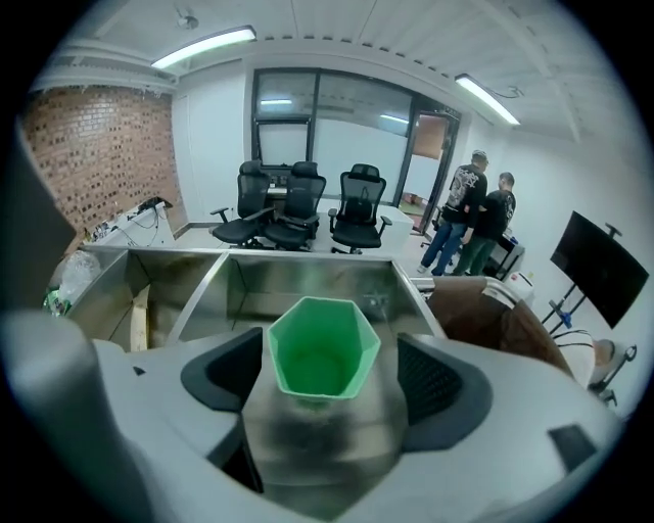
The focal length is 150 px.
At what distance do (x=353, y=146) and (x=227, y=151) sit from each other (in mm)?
1957

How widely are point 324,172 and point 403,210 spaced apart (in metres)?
1.750

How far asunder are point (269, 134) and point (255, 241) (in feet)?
5.819

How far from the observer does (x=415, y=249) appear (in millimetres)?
2500

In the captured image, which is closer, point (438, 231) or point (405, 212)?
point (438, 231)

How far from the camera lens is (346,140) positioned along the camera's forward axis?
2.070 metres

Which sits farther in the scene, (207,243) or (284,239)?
(207,243)

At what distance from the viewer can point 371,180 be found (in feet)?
5.065

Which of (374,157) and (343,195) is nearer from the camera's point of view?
(343,195)

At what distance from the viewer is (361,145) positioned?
2.119m

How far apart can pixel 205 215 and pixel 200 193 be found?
1.335 ft

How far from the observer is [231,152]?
5.961ft

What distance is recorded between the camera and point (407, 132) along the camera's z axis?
197.9cm

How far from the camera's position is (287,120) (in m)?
1.804

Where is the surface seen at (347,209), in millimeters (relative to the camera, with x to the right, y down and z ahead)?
(239, -573, 1730)

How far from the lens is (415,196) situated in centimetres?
272.8

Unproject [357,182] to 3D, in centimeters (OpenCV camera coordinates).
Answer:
(32.6, -84.5, 157.0)
